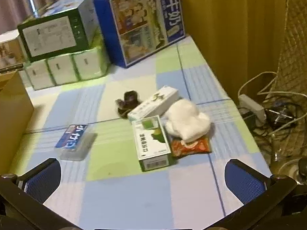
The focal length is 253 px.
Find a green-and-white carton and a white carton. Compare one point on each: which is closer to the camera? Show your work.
Green-and-white carton: at (153, 142), depth: about 44.4 cm
White carton: at (154, 102), depth: about 55.6 cm
Comparison: 44.4 < 55.6
Closer to the camera: green-and-white carton
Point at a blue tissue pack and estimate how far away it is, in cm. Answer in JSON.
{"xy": [75, 140], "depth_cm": 49.1}
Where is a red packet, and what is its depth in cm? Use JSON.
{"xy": [191, 147], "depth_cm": 43.6}
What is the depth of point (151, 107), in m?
0.543
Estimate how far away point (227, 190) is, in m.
0.360
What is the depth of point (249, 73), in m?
1.053
